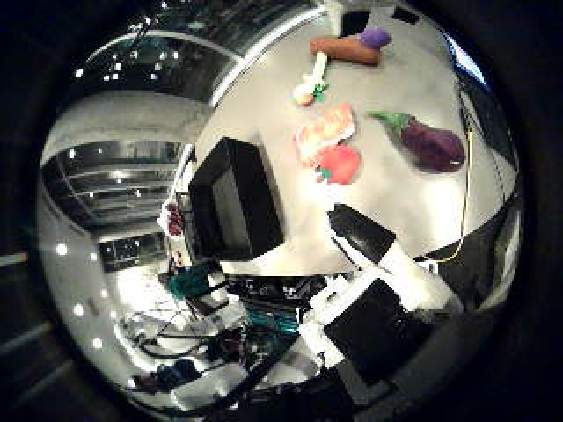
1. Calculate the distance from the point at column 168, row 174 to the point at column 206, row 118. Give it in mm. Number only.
3108
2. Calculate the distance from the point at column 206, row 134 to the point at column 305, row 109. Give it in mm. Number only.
684
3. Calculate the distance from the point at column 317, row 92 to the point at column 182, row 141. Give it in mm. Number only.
1835
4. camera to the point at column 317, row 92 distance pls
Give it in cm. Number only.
29.3
